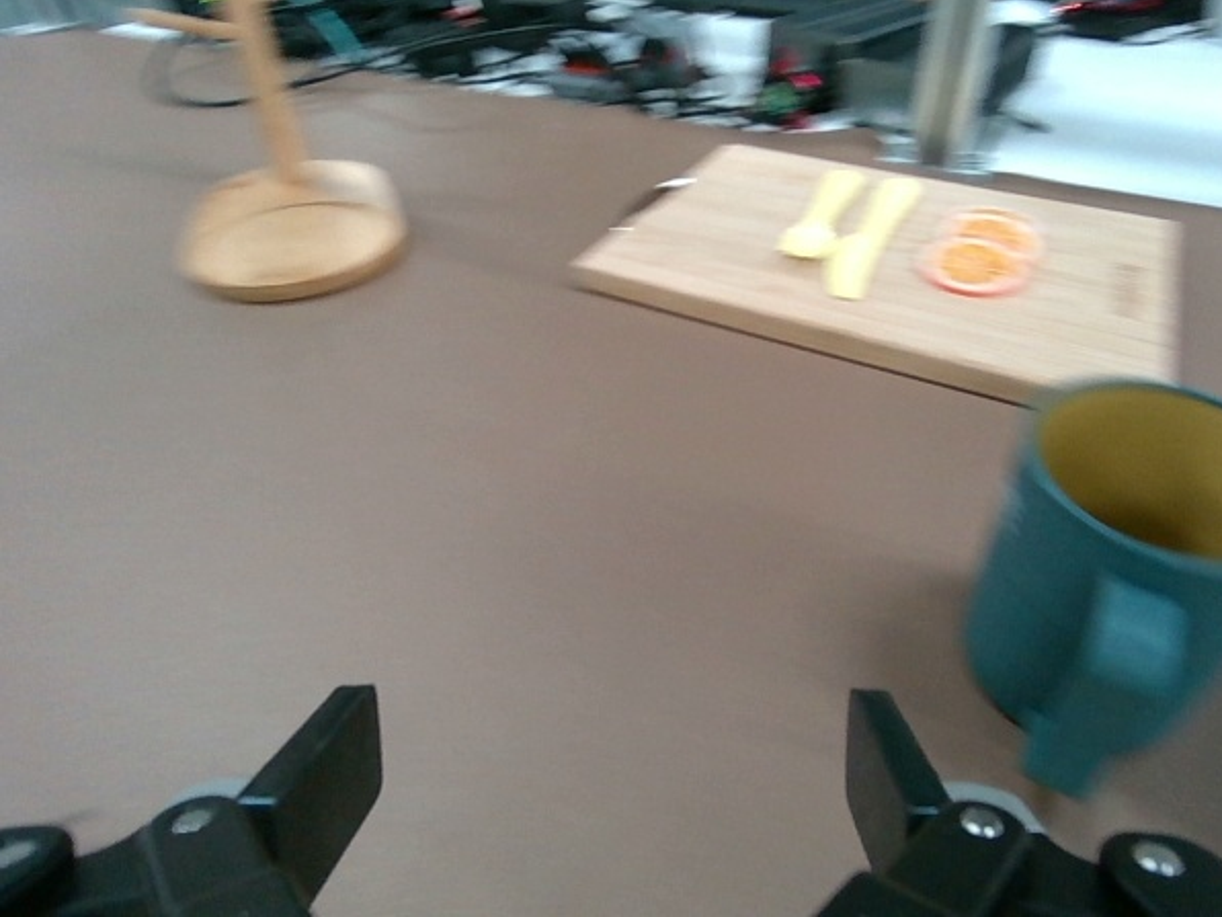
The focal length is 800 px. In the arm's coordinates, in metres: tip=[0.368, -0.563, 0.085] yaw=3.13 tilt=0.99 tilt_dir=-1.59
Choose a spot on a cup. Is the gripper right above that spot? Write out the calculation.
Cup: at (1138, 559)
Spot straight below the gripper: (627, 914)
Error right in the picture ≈ 0.135 m
Error up in the picture ≈ 0.050 m
Picture right, in the arm's axes = (cos(yaw), sin(yaw)) = (cos(3.13), sin(3.13)) = (-1.000, 0.012)
Picture up, in the arm's axes = (-sin(yaw), cos(yaw)) = (-0.012, -1.000)
Move = error right × picture right + error up × picture up = 0.135 × (-1.000, 0.012) + 0.050 × (-0.012, -1.000) = (-0.136, -0.048) m
Goal = tip + move = (0.368, -0.563) + (-0.136, -0.048) = (0.232, -0.611) m
Distance to move = √((-0.136)² + (-0.048)²) = 0.144 m
Lined up (within 0.02 m)? 0.144 ≥ 0.02, so no
